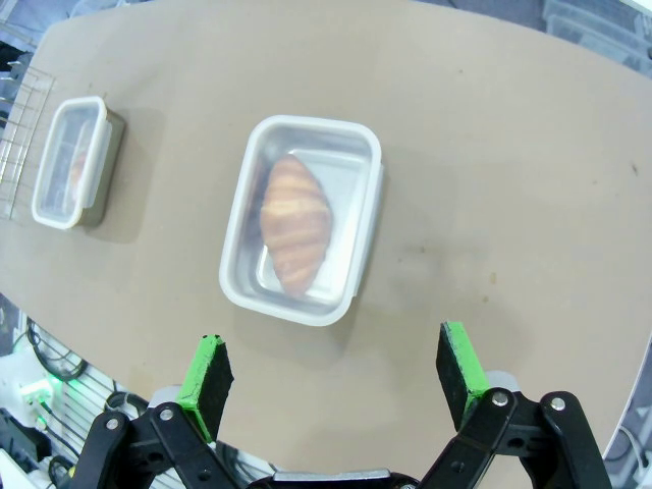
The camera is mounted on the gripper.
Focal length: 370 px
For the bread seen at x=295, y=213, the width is 0.073 m.
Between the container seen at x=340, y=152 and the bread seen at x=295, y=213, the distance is 0.086 m.
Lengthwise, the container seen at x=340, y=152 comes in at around 0.199 m.
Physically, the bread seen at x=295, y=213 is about 0.121 m in length.
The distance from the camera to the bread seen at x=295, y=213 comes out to 0.365 m.
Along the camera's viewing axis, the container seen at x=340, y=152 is 0.388 m out.
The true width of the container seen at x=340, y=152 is 0.142 m.
